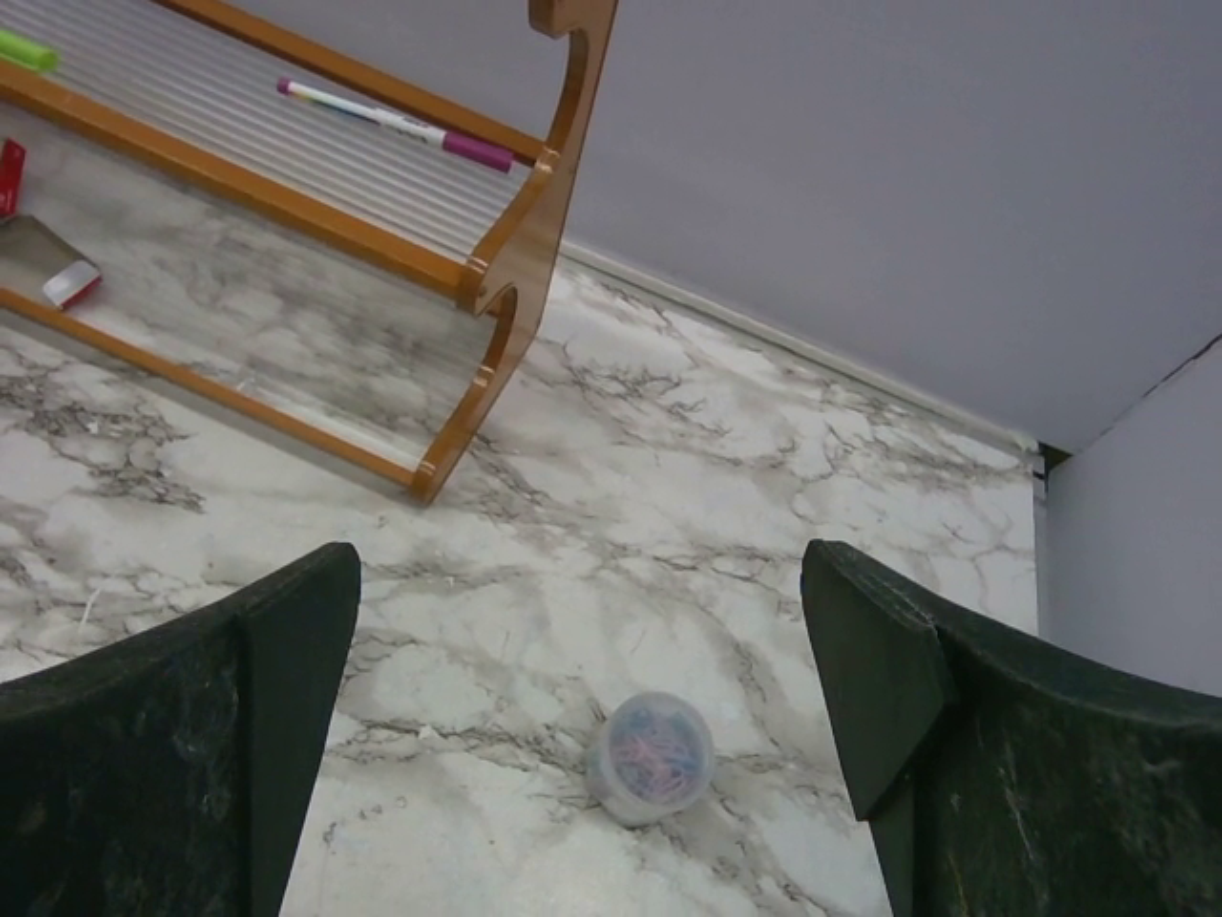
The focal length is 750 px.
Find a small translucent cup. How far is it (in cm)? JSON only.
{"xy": [652, 753], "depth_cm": 38.8}
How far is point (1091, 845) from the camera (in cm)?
6.4
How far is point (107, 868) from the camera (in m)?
0.073
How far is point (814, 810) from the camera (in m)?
0.435
